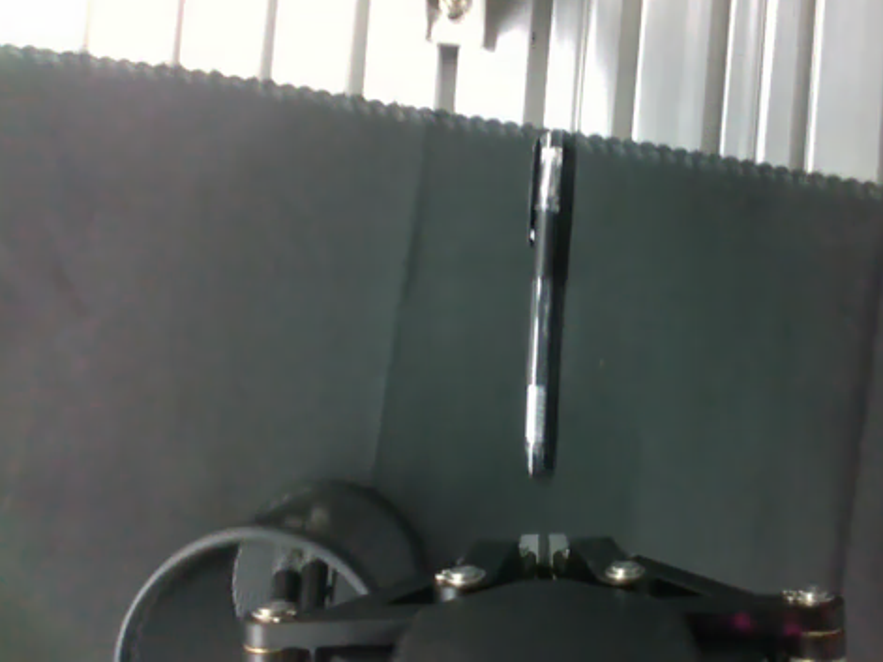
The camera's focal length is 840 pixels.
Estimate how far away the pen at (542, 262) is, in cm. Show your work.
Actual span ~ 14.9 cm
Opposite edges: (534, 475), (548, 132)
Span in pixels = sqrt((548 - 534)**2 + (475 - 132)**2) = 343 px
Depth = focal length * actual span / span in pixels = 840 * 14.9 / 343 = 36.5 cm
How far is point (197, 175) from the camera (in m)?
0.367
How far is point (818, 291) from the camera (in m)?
0.375
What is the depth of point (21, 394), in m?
0.360
